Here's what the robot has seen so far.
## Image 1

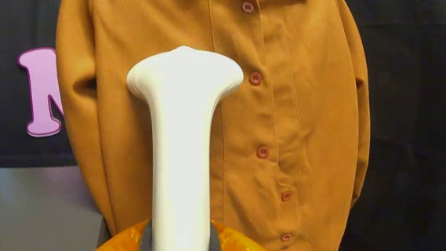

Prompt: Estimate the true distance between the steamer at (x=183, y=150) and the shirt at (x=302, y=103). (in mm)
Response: 241

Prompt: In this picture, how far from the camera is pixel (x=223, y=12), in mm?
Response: 283

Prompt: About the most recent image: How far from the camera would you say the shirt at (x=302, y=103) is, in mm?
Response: 333

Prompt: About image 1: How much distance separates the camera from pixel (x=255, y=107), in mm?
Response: 307

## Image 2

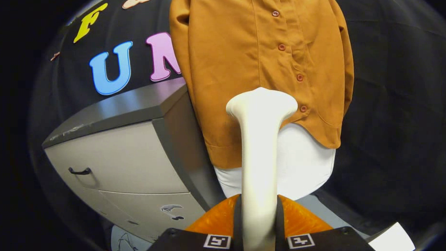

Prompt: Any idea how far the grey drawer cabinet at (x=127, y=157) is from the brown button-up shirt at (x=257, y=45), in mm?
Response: 337

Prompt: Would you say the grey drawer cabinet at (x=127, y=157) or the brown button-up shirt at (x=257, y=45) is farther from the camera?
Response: brown button-up shirt

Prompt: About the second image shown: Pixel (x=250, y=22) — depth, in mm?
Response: 260

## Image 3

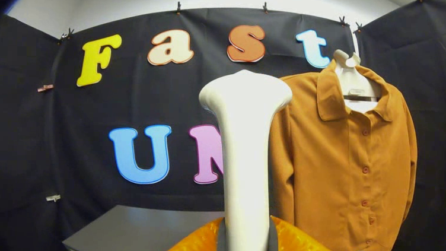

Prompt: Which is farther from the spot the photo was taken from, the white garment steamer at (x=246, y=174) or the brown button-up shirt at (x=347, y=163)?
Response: brown button-up shirt

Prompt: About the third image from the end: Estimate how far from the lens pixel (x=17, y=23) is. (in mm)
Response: 554

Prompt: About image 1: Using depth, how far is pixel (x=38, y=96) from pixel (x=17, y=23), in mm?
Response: 290

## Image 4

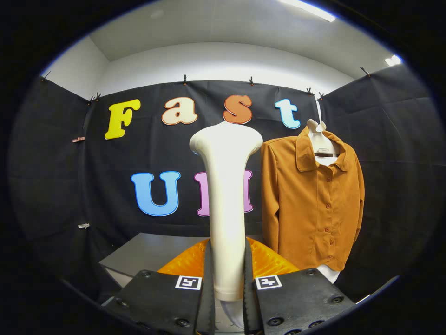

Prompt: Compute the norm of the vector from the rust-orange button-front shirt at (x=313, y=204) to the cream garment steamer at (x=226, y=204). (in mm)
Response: 395

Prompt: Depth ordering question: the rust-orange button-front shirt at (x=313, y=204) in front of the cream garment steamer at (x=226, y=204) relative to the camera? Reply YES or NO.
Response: NO

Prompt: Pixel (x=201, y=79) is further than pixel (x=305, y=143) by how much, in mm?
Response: 549

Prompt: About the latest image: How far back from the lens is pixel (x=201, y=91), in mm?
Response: 960

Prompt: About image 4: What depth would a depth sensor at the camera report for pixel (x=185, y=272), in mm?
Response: 75

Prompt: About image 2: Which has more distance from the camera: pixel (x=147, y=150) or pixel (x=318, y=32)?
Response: pixel (x=318, y=32)

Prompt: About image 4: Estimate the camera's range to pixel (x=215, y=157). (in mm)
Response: 146

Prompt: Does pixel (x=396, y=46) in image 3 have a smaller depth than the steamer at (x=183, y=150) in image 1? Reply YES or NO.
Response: NO

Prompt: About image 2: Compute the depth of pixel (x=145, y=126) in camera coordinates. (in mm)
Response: 194

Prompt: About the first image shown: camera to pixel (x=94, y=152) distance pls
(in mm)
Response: 254

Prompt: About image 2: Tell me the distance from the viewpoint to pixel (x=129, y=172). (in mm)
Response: 248

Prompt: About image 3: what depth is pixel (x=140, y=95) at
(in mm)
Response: 857

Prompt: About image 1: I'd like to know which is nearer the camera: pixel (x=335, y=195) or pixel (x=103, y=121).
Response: pixel (x=103, y=121)

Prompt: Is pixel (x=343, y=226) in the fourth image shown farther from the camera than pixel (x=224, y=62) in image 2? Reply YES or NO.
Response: YES

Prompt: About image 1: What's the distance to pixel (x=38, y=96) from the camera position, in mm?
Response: 640

